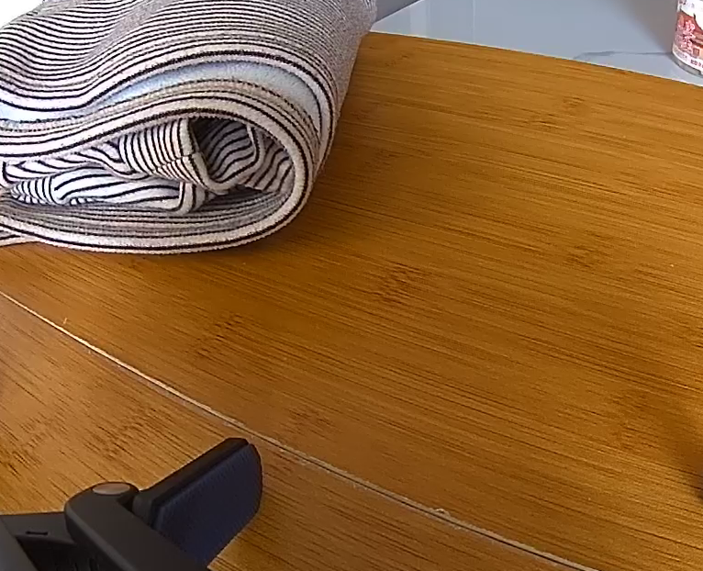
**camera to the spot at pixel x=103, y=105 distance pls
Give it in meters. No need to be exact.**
roughly 0.21 m

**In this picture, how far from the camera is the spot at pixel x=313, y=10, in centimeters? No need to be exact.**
roughly 24 cm

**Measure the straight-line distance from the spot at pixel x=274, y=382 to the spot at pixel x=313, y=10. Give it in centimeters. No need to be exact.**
roughly 14 cm

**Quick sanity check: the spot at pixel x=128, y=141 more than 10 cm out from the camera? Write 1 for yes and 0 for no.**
1

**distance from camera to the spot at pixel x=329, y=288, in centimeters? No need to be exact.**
roughly 21 cm

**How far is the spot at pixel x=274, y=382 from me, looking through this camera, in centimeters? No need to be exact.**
roughly 19 cm

